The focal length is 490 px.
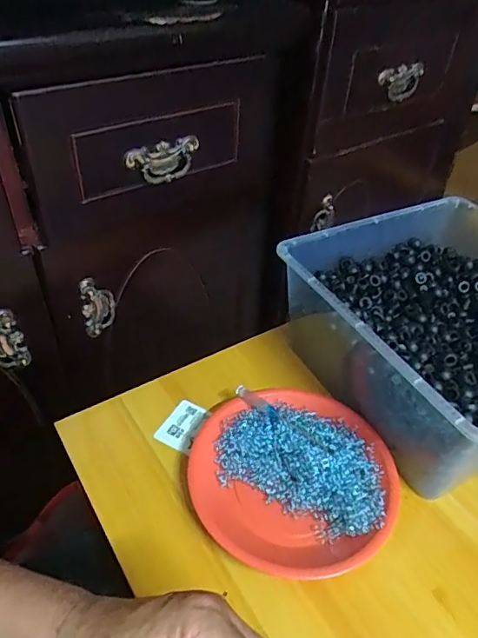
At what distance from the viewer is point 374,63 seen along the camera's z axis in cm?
64.0

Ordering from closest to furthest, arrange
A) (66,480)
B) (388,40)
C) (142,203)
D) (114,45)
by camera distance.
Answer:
(114,45) → (142,203) → (388,40) → (66,480)

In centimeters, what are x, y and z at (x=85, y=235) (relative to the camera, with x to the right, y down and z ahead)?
(-17.3, -9.3, 55.4)

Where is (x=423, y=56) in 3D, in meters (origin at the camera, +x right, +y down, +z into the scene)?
(0.260, -0.370, 0.693)

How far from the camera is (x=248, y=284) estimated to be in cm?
75.1

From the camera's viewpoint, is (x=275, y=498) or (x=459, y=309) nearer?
(x=275, y=498)

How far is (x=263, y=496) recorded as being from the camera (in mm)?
470

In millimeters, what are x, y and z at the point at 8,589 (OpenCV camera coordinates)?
(-134, 158, 287)

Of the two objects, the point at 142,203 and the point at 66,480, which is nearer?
the point at 142,203

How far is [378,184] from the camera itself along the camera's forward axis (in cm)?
80.2

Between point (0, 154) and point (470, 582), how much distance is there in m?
0.560

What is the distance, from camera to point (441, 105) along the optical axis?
793mm

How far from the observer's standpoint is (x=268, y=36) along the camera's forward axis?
0.545 metres

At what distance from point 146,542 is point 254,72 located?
0.507 meters

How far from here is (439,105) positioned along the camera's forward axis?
788 millimetres

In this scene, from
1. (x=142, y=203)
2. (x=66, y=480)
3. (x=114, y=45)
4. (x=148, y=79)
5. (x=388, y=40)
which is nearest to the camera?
(x=114, y=45)

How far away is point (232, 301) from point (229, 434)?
0.968 ft

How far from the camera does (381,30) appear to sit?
61.6 cm

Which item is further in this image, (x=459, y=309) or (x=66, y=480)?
(x=66, y=480)

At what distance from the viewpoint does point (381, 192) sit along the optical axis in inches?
32.25

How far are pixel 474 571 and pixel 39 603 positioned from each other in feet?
1.202

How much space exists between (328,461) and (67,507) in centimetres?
44.9

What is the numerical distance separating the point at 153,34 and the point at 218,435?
1.259ft
